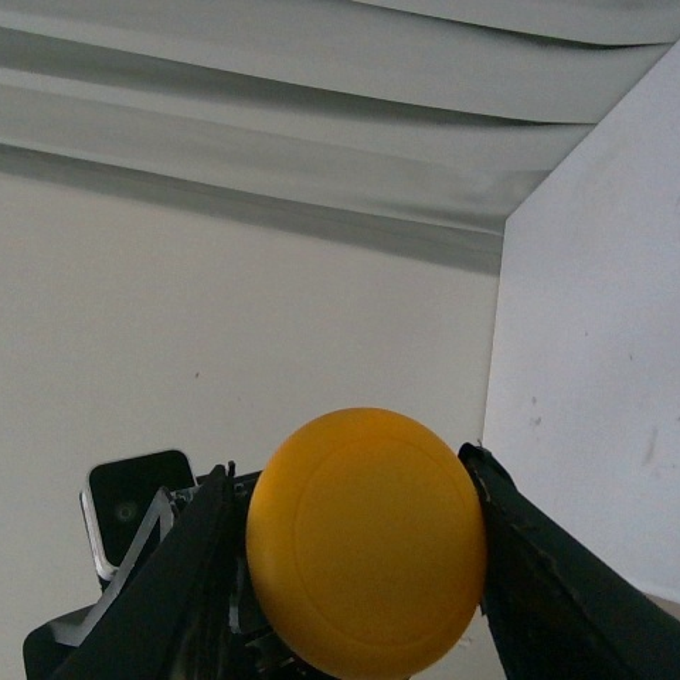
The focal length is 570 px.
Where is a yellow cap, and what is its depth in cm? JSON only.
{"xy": [367, 534], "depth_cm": 8.2}
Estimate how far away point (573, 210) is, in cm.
64.2
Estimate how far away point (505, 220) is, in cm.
84.0
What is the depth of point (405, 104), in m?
0.612
